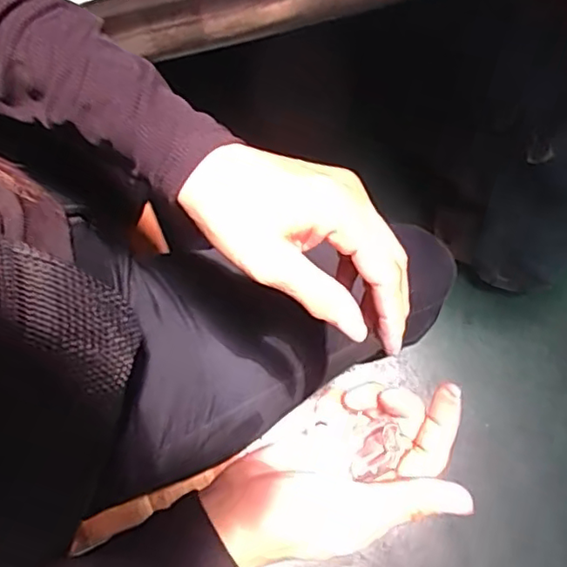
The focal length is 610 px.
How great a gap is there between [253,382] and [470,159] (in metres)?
0.505

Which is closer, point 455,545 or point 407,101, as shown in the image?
point 407,101

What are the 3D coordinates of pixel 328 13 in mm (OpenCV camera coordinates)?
(43, -257, 574)

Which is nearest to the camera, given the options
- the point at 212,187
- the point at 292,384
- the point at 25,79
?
the point at 212,187

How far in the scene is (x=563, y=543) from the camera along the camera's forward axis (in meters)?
1.125

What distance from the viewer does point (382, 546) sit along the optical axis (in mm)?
1117

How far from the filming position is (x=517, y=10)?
0.636 m

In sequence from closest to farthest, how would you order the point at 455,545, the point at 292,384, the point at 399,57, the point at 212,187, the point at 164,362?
the point at 212,187, the point at 164,362, the point at 292,384, the point at 399,57, the point at 455,545

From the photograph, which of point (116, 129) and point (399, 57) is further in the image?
point (399, 57)

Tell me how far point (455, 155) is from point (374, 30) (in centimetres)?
21.0

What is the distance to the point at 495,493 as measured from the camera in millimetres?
1152

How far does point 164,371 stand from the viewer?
17.61 inches

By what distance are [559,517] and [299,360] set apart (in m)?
0.894

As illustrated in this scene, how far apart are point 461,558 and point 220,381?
33.84 inches

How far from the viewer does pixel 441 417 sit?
0.311 meters

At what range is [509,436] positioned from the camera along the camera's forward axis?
1175mm

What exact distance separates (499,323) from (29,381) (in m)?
1.049

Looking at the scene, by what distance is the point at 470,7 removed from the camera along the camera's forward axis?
654 mm

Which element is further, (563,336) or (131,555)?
(563,336)

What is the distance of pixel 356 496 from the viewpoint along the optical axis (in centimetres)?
28.9

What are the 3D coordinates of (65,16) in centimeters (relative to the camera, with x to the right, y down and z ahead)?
(-11.0, -13.5, 31.0)

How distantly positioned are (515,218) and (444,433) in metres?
0.652

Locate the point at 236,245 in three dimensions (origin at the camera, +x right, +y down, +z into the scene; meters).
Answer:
(-0.021, -0.018, 0.282)
